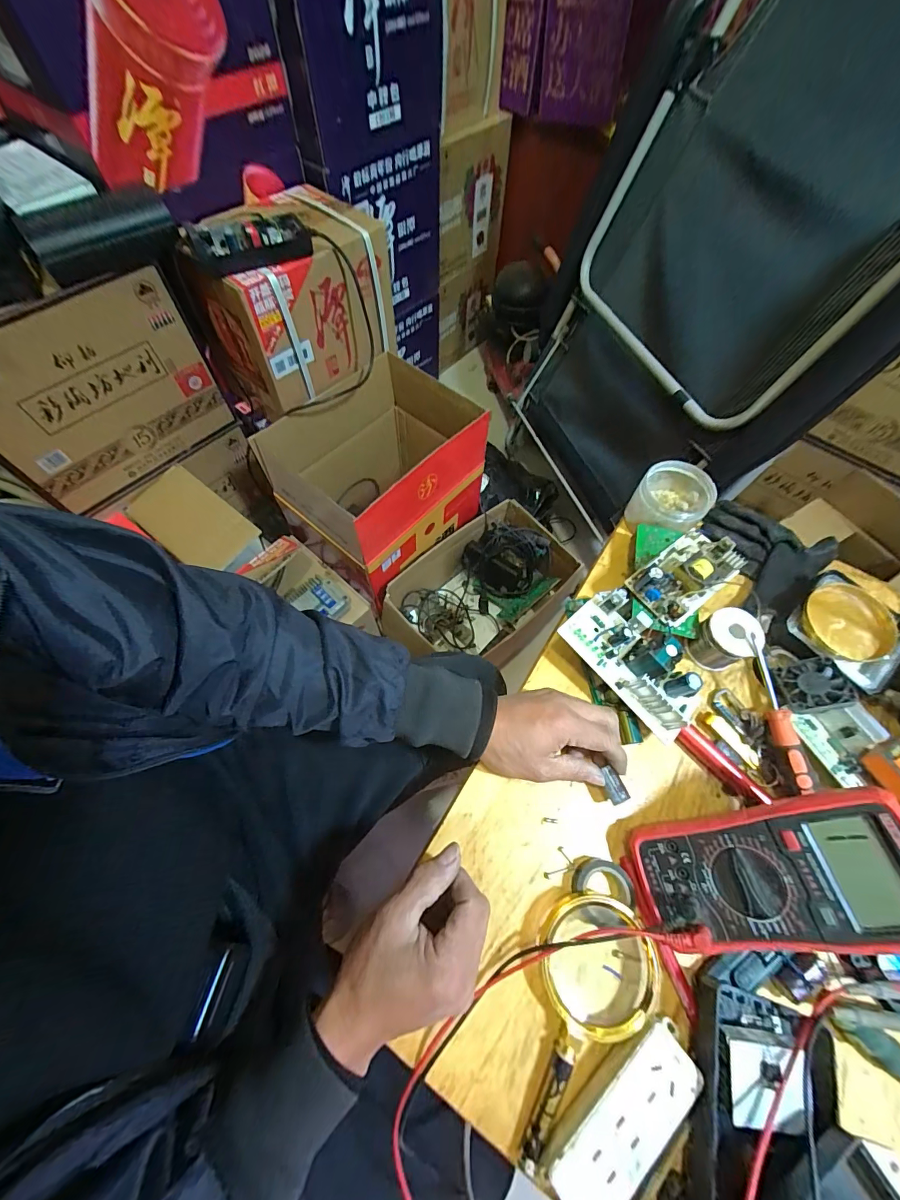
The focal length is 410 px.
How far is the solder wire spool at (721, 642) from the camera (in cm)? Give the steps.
Opposite edges: (688, 645), (765, 644)
True size ≈ 8.3 cm
Size in pixels = √((765 - 688)² + (645 - 644)²) = 77 px
Distance = focal length × true size / size in pixels = 410 × 8.3 / 77 = 44.2 cm
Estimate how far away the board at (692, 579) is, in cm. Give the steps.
Opposite edges: (644, 611), (732, 541)
True size ≈ 12.2 cm
Size in pixels = √((732 - 644)² + (611 - 541)²) = 112 px
Distance = focal length × true size / size in pixels = 410 × 12.2 / 112 = 44.7 cm
